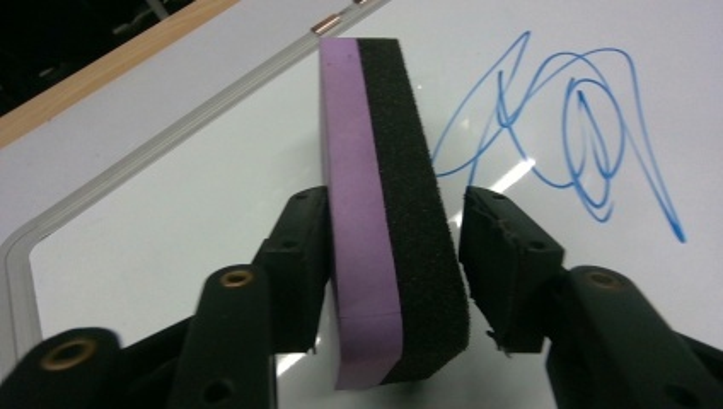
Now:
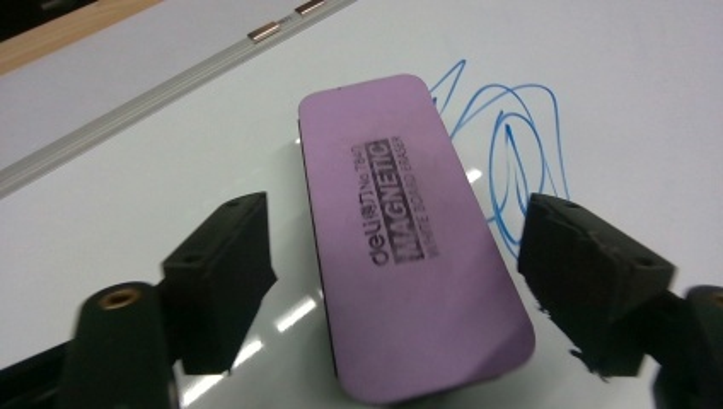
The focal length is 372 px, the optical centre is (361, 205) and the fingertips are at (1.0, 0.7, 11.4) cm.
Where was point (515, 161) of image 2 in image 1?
[591, 126]
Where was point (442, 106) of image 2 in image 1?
[508, 79]
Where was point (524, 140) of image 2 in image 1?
[599, 105]
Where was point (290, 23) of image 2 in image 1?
[350, 13]
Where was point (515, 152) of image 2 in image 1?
[590, 118]
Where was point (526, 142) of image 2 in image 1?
[601, 107]
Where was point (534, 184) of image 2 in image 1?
[614, 149]
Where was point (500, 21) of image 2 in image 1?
out of view
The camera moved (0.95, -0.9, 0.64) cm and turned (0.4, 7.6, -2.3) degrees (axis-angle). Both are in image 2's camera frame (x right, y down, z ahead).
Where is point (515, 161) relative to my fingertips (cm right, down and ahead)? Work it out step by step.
Match in image 1: (591, 126)
Lens distortion: small
Without the rotation = (591, 126) rotated by (-0.4, -7.6, 2.3) degrees = (530, 142)
Parallax in y = 142 − 161 = -19 px
Pixels from centre = 142 − 205 = -63 px
Depth = (focal length × move down − pixels from centre × move ahead) ÷ parallax = (372 × (-0.9) − (-63) × 0.64) ÷ (-19) = (-334.8 − (-40.32)) ÷ (-19) = -294.48 ÷ (-19) = 15.5 cm
Right of the camera = (x − centre x) × depth ÷ focal length = (515 − 361) × 15.5 ÷ 372 = 6.4 cm
Down from the camera = (y − centre y) × depth ÷ focal length = (161 − 205) × 15.5 ÷ 372 = -1.8 cm
Offset = (right, down, depth) − fingertips = (6.4, -1.8, 15.5) − (1.0, 0.7, 11.4) = (5.4, -2.5, 4.1) cm
Between the fingers? no
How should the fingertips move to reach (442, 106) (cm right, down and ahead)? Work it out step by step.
Match in image 1: (508, 79)
Lens distortion: small
Without the rotation = (508, 79) rotated by (-0.4, -7.6, 2.3) degrees = (458, 92)
Parallax in x = 458 − 442 = 16 px
Pixels from centre = 458 − 361 = 97 px
Depth = (focal length × move right − pixels from centre × move ahead) ÷ parallax = (372 × 0.95 − 97 × 0.64) ÷ 16 = (353.4 − 62.08) ÷ 16 = 291.32 ÷ 16 = 18.2 cm
Right of the camera = (x − centre x) × depth ÷ focal length = (442 − 361) × 18.2 ÷ 372 = 4.0 cm
Down from the camera = (y − centre y) × depth ÷ focal length = (106 − 205) × 18.2 ÷ 372 = -4.8 cm
Offset = (right, down, depth) − fingertips = (4.0, -4.8, 18.2) − (1.0, 0.7, 11.4) = (3.0, -5.5, 6.8) cm
Between the fingers? no
